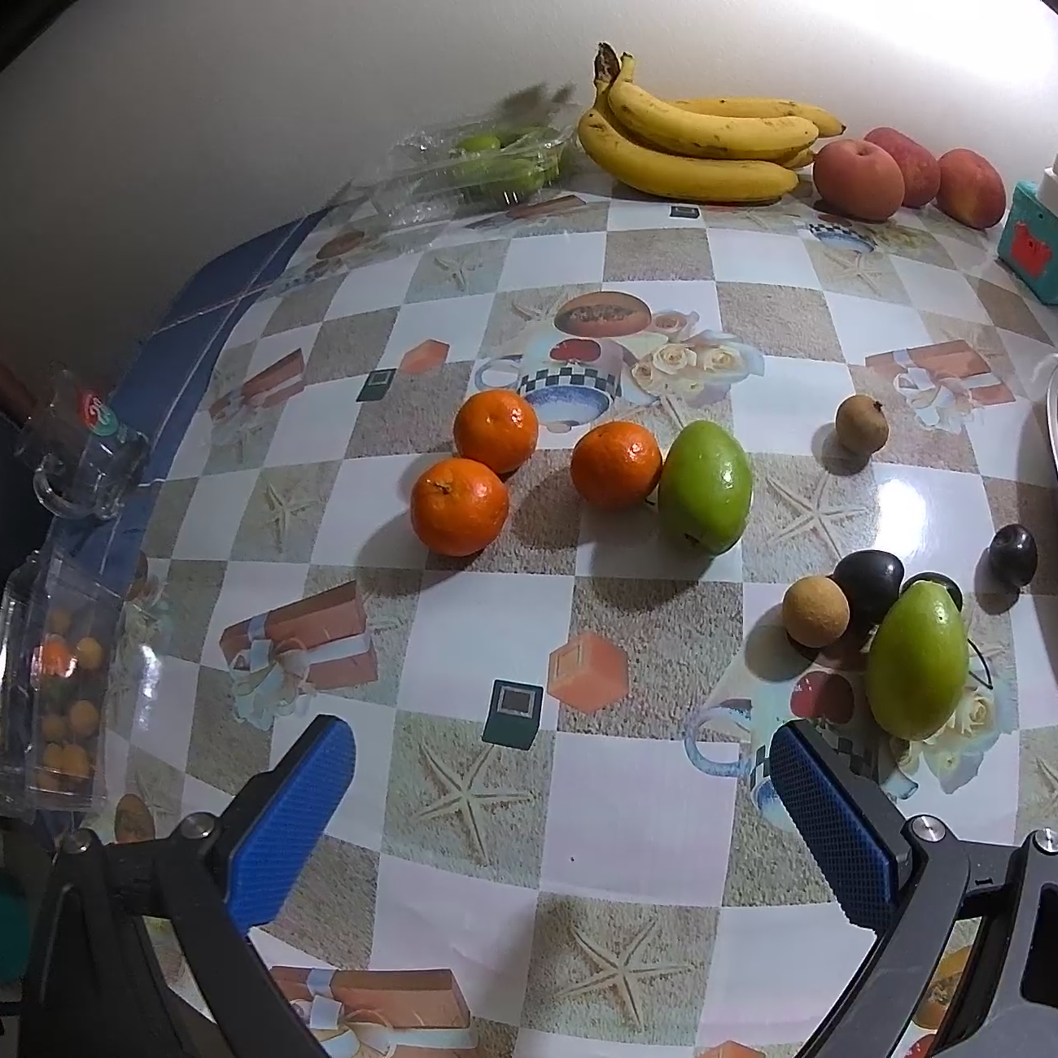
Measured across, the big green fruit located at (705, 487) comes to 33 mm.
The big green fruit located at (705, 487) has a depth from the camera of 163 mm.
